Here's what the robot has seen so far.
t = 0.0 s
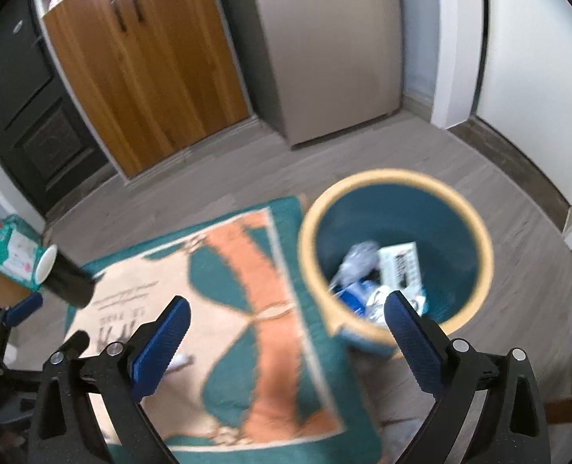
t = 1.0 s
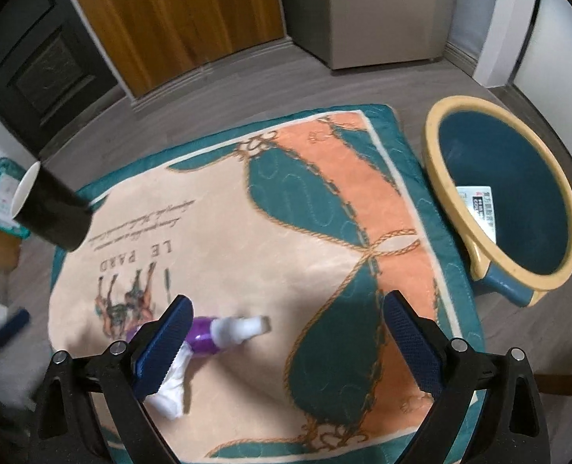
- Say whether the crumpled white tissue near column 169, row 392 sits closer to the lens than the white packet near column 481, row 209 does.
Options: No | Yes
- Yes
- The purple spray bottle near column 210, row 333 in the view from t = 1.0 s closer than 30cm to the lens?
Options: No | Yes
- Yes
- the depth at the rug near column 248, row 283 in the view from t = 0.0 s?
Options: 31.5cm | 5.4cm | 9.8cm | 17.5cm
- 31.5cm
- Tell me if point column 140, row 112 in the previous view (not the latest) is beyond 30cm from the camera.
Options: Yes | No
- Yes
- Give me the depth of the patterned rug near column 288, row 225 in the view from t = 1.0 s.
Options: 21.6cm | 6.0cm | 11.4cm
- 21.6cm
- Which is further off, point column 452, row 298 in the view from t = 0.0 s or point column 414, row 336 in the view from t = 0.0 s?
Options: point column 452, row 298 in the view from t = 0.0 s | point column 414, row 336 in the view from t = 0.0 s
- point column 452, row 298 in the view from t = 0.0 s
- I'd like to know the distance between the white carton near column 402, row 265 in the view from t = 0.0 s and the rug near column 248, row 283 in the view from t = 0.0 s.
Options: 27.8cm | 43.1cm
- 27.8cm
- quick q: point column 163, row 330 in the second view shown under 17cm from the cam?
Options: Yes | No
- Yes
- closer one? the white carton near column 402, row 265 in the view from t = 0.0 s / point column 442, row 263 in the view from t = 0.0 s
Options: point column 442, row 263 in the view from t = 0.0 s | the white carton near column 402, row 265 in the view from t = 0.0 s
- point column 442, row 263 in the view from t = 0.0 s
